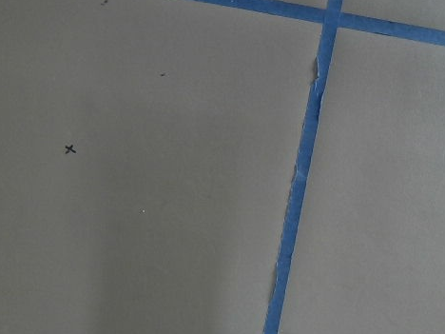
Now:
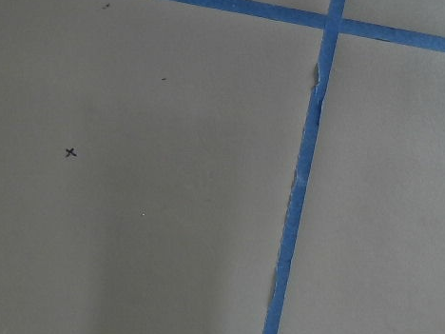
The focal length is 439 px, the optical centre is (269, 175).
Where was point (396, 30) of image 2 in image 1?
[395, 24]
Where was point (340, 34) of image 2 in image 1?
[339, 28]
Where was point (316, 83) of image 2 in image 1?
[315, 77]
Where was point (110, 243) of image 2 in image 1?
[111, 239]
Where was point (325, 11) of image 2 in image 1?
[324, 6]
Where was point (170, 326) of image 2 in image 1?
[171, 322]
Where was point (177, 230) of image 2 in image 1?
[177, 226]
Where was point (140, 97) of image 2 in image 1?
[139, 93]
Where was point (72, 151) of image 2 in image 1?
[72, 148]
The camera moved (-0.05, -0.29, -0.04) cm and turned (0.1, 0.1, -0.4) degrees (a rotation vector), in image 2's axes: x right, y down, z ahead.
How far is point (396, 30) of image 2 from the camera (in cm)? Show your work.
Match in image 1: (395, 24)
Lens distortion: small
Without the rotation = (395, 24) rotated by (-0.1, -0.1, 0.4) degrees = (395, 26)
Disparity in y = 26 − 30 = -4 px, too small to triangulate
Depth ≈ 30.9 cm
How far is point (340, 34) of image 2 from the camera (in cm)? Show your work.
Match in image 1: (339, 28)
Lens distortion: small
Without the rotation = (339, 28) rotated by (-0.1, -0.1, 0.4) degrees = (339, 29)
Disparity in y = 29 − 34 = -5 px, too small to triangulate
Depth ≈ 30.9 cm
